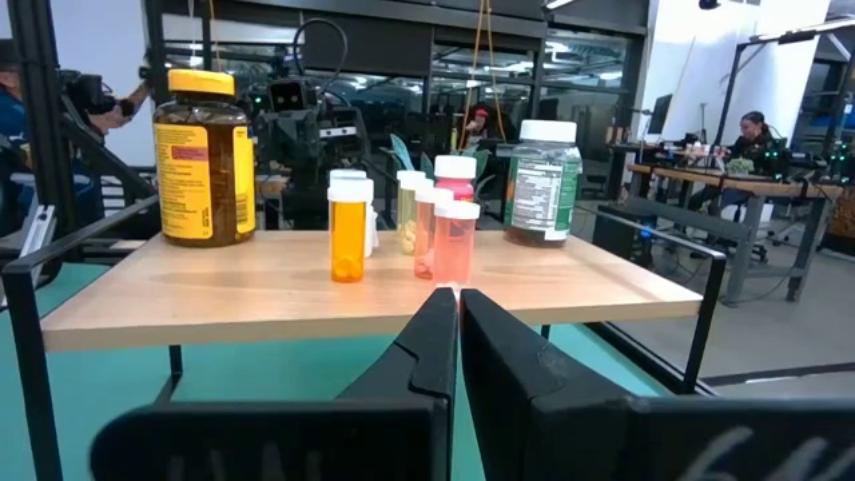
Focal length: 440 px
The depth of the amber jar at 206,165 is 32.0 cm.
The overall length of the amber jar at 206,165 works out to 12.9 cm.
